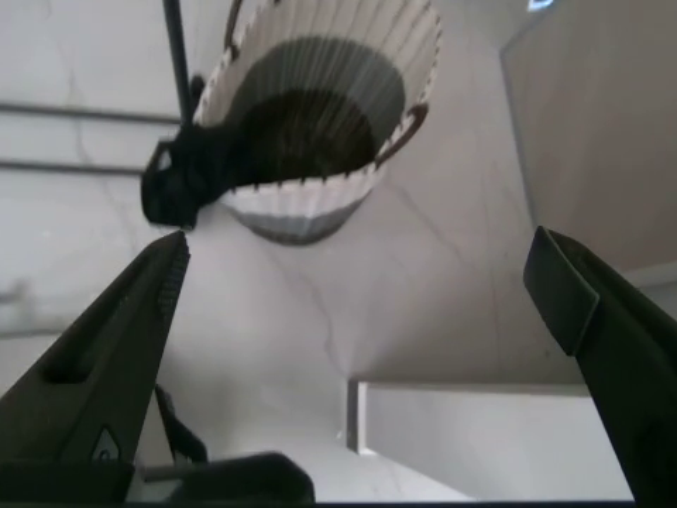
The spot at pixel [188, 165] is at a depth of 0.632 metres.
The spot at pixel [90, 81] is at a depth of 1.094 metres.
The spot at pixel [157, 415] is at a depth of 0.744 metres.
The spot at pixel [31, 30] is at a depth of 1.087 metres.
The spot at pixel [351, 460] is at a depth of 1.026 metres.
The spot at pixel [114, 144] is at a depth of 1.069 metres.
